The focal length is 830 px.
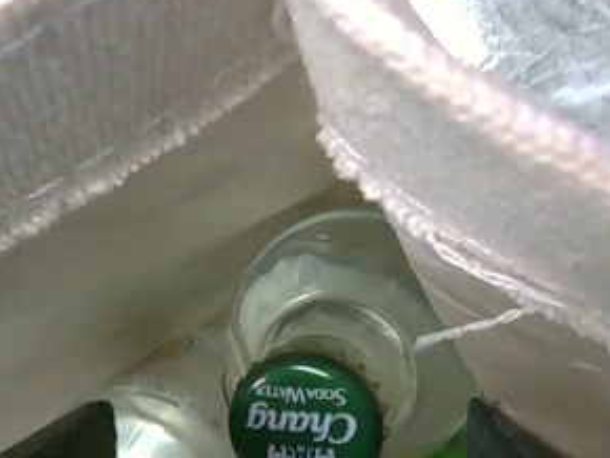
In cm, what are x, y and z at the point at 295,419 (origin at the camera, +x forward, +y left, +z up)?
(13.7, 0.2, -3.2)

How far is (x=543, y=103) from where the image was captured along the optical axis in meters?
0.284

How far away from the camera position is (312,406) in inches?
5.35

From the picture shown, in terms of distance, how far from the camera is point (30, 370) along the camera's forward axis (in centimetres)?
20.8

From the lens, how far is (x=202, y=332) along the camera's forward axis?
0.873 ft

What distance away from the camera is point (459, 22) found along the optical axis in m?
0.287

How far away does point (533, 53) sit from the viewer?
0.930ft

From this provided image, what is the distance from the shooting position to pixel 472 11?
0.286 m

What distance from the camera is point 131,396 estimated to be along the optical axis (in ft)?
0.717

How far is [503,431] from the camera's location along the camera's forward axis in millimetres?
120
